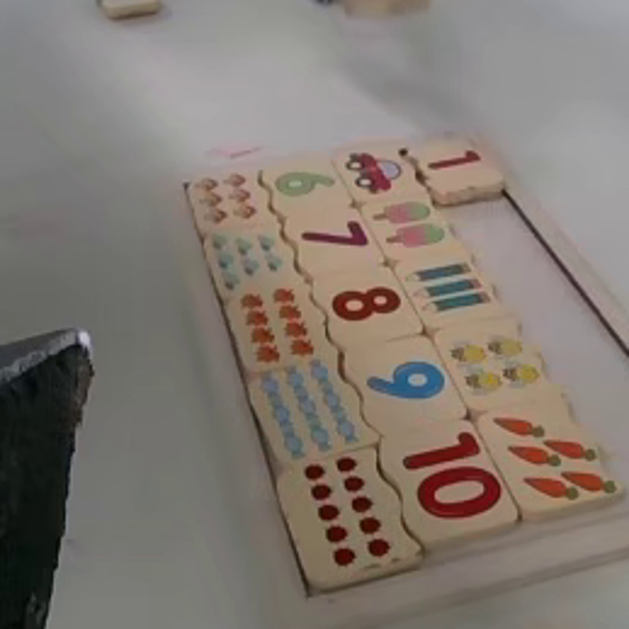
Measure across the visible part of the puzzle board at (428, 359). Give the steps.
True size ≈ 13.0 cm
Edges: (212, 418), (618, 308)
Size in pixels = √((618 - 212)² + (418 - 308)²) = 421 px
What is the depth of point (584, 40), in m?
0.449
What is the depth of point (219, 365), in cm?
28.1
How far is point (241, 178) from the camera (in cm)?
35.4
